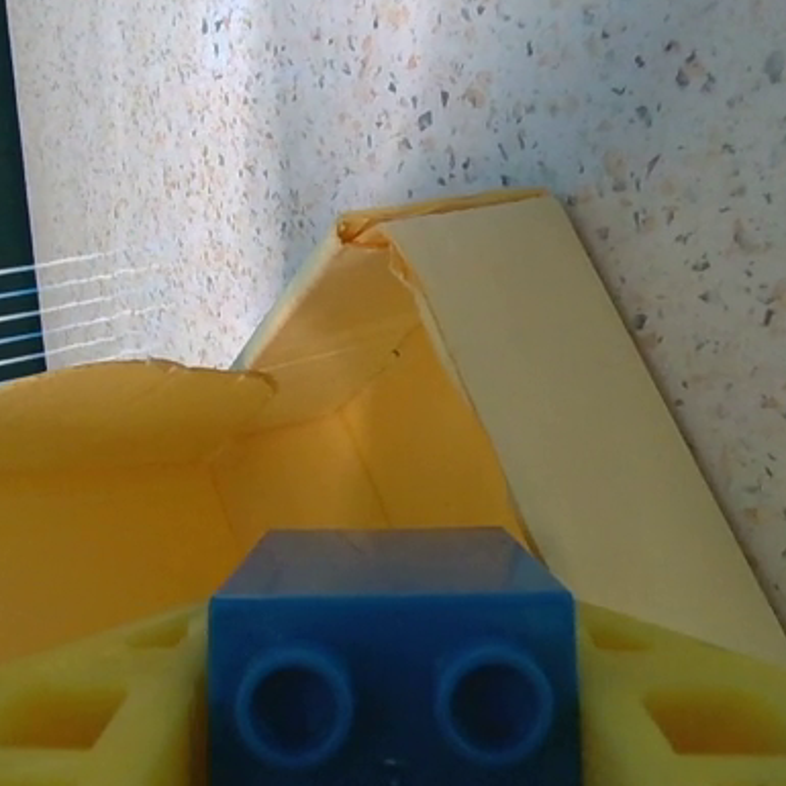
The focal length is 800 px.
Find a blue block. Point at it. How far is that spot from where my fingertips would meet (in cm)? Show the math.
Where the fingertips would meet: pixel (386, 635), depth ≈ 9.3 cm
Blue block: pixel (397, 676), depth ≈ 6.6 cm
Ahead = object depth − fingertip depth = 6.6 − 9.3 = -2.7 cm
Right of the fingertips ≈ 0.1 cm
Down from the fingertips ≈ -0.6 cm
Straight-line distance = √(ahead² + right² + down²) = √((-2.7)² + 0.1² + (-0.6)²) = 2.8 cm
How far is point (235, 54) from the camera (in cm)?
22.2
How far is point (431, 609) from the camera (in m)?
0.067
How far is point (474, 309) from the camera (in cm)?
11.2
